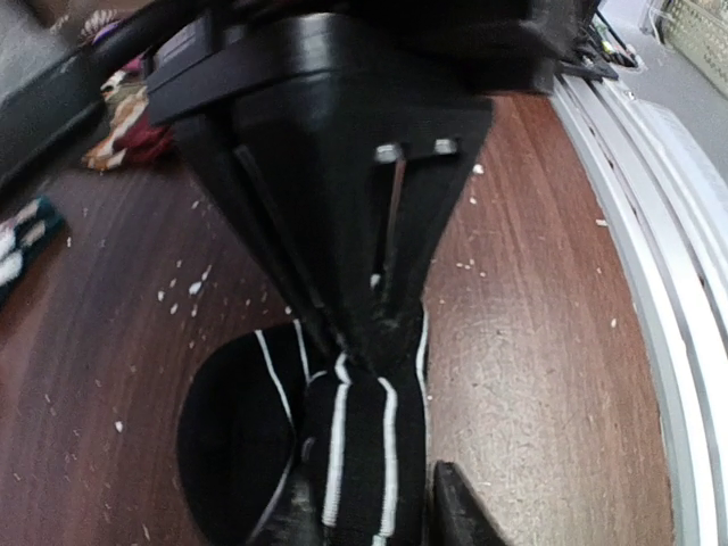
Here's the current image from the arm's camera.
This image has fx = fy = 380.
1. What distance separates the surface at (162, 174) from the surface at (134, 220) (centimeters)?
3.4 centimeters
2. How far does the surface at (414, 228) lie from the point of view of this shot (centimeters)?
9.5 centimeters
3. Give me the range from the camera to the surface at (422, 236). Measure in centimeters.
9.6 centimeters
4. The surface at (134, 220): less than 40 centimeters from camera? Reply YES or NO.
YES
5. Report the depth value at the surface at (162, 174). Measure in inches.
7.1 inches
